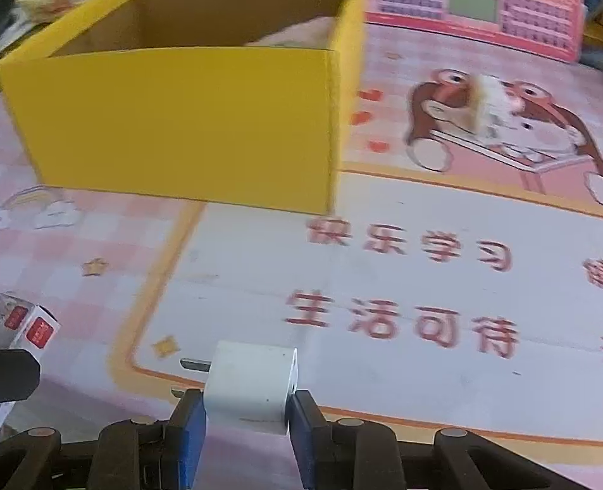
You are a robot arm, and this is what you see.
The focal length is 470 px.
- Q: distance between the point at (384, 83) and the point at (256, 471)? I need it in millimeters. Return JSON.
- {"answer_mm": 389}
- I need to know: is the point at (43, 451) nearer the camera than the point at (408, 129) is? Return JSON.
- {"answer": true}
- What's nearer the camera in this picture, the point at (384, 83) or the point at (425, 459)? Return JSON.
- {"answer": "point at (425, 459)"}
- What's the depth to the point at (312, 228)? I need it in millimeters. Return JSON.
- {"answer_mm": 312}
- What's the depth of the point at (256, 471) in this frame? I need it in millimeters. Return JSON.
- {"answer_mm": 215}
- What's the 3D distance the point at (312, 228) to the point at (408, 129)? I need it in millimeters. Return JSON.
- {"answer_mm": 154}
- Tell me the distance from the viewpoint to the point at (298, 202). I need it in millimeters. Return JSON.
- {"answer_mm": 315}
